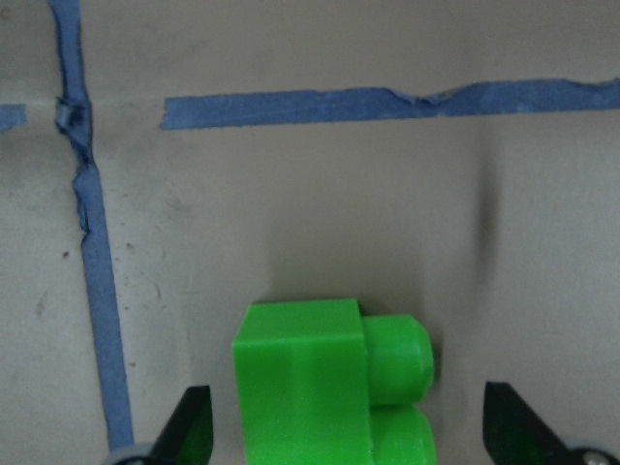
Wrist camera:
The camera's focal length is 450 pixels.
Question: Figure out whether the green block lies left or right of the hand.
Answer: left

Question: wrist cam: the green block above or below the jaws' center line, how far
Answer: 2.4 cm up

